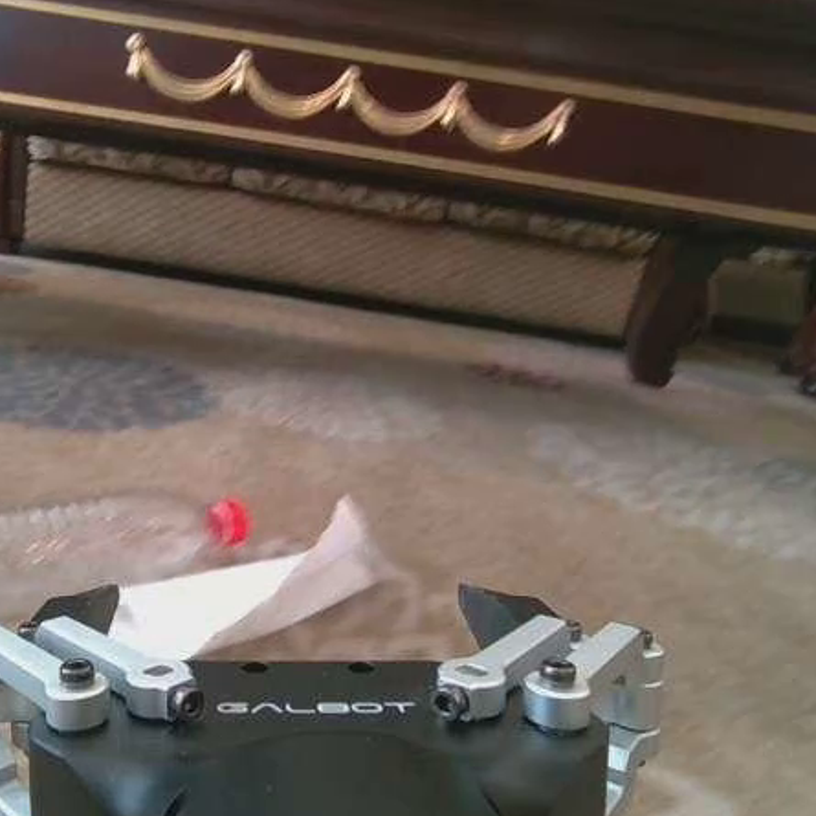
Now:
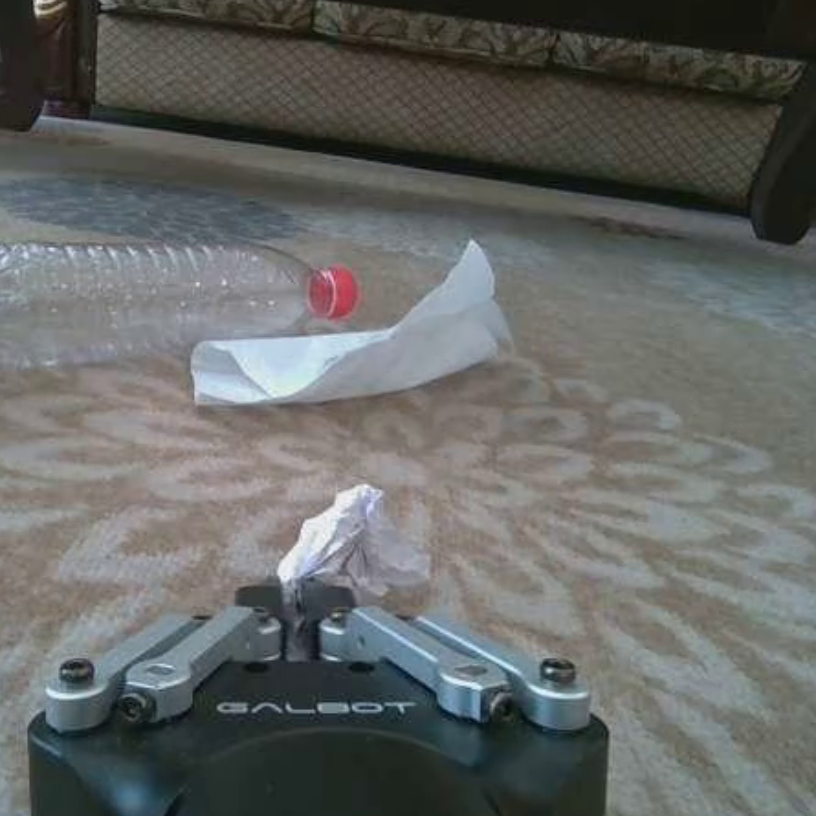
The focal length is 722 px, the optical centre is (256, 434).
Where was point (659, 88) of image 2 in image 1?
[540, 243]
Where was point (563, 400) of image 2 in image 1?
[433, 624]
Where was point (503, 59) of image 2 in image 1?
[403, 214]
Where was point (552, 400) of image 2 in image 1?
[423, 625]
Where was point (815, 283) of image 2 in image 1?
[673, 441]
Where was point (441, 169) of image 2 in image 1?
[352, 307]
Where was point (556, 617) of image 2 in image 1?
out of view
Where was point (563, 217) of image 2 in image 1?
[460, 367]
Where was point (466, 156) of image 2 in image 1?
[375, 297]
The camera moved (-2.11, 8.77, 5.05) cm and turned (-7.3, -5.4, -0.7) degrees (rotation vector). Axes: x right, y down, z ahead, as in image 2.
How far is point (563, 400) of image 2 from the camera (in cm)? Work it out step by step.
Same point in image 1: (433, 624)
Lens distortion: small
With the camera's turn undone = (433, 624) rotated by (7.3, 5.4, 0.7) degrees = (500, 535)
Disparity in y = 535 - 400 = 135 px
Pixels from centre = 535 - 434 = 101 px
Depth = (focal length · move down - pixels from centre · move ahead) / disparity = (722 · 8.77 - 101 · 5.05) / 135 = (6331.94 - 510.05) / 135 = 5821.89 / 135 = 43.1 cm
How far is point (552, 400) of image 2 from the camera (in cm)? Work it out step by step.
Same point in image 1: (423, 625)
Lens distortion: small
With the camera's turn undone = (423, 625) rotated by (7.3, 5.4, 0.7) degrees = (489, 535)
Disparity in y = 535 - 400 = 135 px
Pixels from centre = 535 - 434 = 101 px
Depth = (focal length · move down - pixels from centre · move ahead) / disparity = (722 · 8.77 - 101 · 5.05) / 135 = (6331.94 - 510.05) / 135 = 5821.89 / 135 = 43.1 cm
